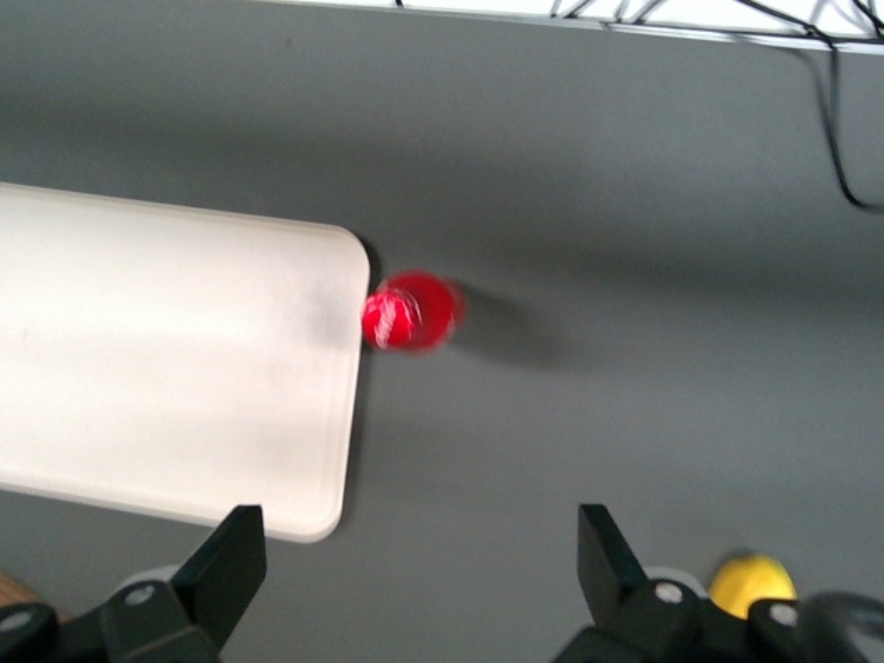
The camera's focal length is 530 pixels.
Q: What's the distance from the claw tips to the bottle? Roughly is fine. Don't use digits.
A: Fourteen centimetres
